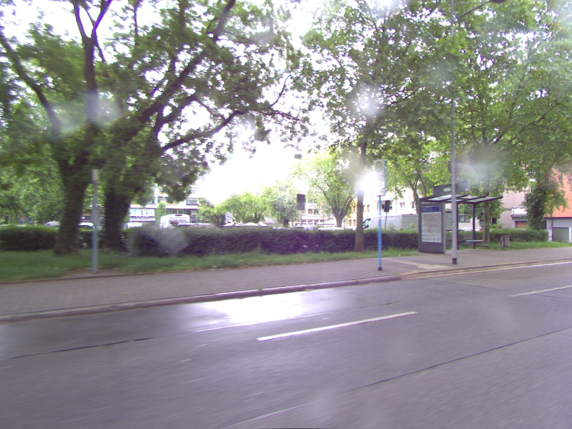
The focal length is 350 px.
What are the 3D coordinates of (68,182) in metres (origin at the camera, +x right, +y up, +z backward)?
(-7.76, 1.11, -12.90)

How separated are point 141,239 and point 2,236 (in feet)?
24.9

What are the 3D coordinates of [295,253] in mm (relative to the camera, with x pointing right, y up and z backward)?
(379, -1467, -13717)

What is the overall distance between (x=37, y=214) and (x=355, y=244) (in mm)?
82326

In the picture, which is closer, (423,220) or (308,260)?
(308,260)

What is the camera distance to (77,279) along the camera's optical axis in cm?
894

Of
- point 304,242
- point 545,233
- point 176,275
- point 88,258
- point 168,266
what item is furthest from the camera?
point 545,233

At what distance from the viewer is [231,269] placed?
10.9m

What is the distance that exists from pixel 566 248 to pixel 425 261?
11.3 meters

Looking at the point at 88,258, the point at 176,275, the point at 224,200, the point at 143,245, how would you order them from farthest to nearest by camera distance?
1. the point at 224,200
2. the point at 143,245
3. the point at 88,258
4. the point at 176,275

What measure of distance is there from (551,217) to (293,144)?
3492cm

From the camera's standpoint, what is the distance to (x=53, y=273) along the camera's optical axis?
931 cm

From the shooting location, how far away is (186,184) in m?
21.6

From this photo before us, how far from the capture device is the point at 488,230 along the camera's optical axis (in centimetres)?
2391

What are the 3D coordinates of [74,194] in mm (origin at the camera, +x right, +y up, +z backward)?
(-7615, 689, -13007)

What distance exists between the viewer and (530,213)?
88.3 feet

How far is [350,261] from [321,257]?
1.30 m

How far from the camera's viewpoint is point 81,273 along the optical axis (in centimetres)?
957

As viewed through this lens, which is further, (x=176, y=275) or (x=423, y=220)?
(x=423, y=220)

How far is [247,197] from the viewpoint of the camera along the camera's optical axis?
75668 mm

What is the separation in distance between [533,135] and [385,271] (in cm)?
1451

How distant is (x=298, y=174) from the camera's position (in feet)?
165

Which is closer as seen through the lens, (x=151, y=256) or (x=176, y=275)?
(x=176, y=275)
